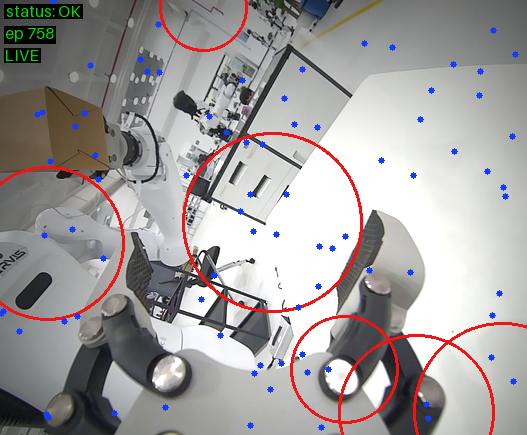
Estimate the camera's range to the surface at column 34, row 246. 13.9 in
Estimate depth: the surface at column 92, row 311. 3.1 in
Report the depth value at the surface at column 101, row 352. 2.9 in
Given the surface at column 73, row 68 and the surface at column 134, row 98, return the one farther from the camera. the surface at column 134, row 98
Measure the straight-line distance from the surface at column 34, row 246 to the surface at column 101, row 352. 16.9 in
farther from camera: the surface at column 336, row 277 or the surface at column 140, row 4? the surface at column 140, row 4
